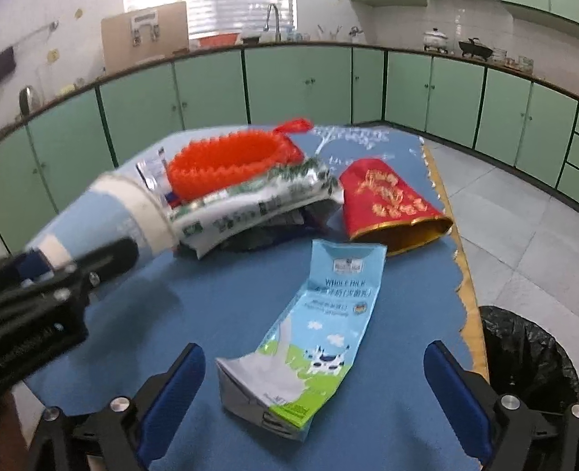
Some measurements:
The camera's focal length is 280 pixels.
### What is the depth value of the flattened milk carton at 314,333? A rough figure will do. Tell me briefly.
From the lens, the flattened milk carton at 314,333 is about 0.14 metres away.

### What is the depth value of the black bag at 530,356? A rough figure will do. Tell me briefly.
From the lens, the black bag at 530,356 is about 0.31 metres away.

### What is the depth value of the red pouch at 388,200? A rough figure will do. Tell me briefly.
From the lens, the red pouch at 388,200 is about 0.21 metres away.

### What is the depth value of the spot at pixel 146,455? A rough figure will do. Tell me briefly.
From the lens, the spot at pixel 146,455 is about 0.05 metres away.

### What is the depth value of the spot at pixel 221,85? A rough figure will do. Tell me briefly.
From the lens, the spot at pixel 221,85 is about 1.52 metres away.

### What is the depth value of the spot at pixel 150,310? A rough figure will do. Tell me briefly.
From the lens, the spot at pixel 150,310 is about 0.18 metres away.

